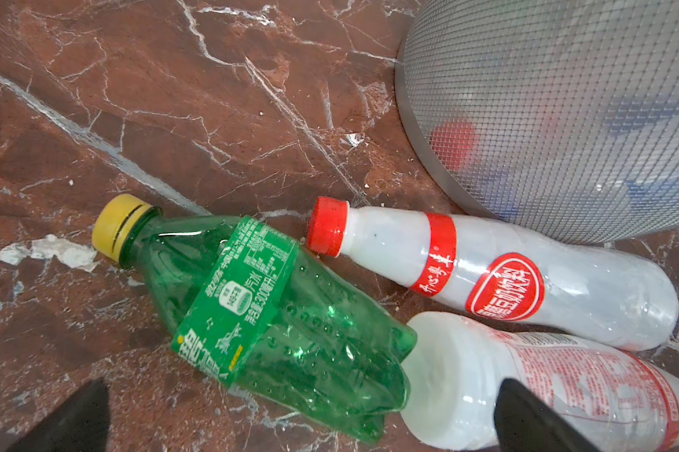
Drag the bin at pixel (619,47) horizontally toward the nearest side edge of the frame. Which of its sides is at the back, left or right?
Left
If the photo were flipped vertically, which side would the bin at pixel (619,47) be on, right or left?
Right
